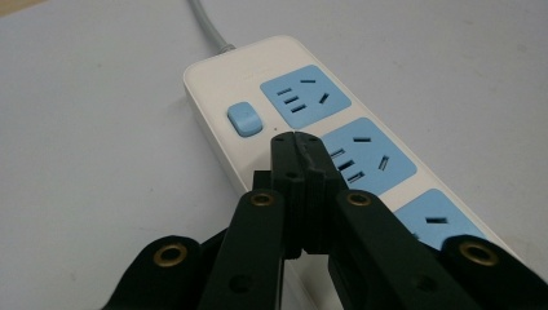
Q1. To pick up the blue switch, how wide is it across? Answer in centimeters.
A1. 1.2 centimeters.

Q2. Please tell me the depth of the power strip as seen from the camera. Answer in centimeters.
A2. 13.8 centimeters.

